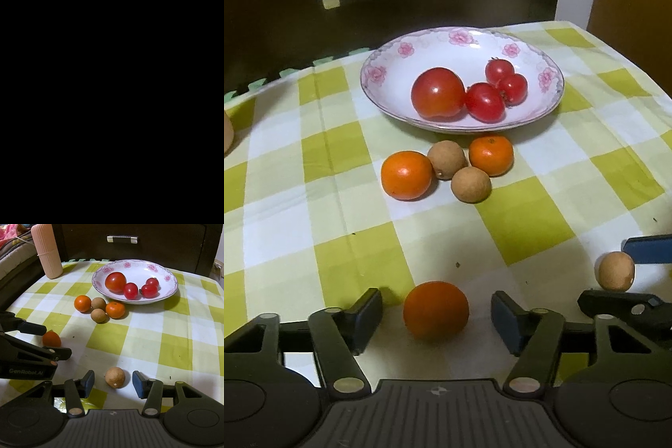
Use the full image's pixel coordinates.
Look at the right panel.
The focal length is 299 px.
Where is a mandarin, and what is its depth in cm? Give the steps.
Pixel: (435, 309)
Edge pixels: (402, 313), (469, 310)
Apparent span = sqrt((469 - 402)**2 + (313 - 310)**2) = 67 px
Physical span ~ 3.2 cm
Depth = focal length * physical span / apparent span = 299 * 3.2 / 67 = 14.3 cm
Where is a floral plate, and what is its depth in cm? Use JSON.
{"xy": [552, 78], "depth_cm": 22.7}
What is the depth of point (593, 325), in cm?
9.1
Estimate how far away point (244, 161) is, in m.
0.222
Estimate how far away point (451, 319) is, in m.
0.134
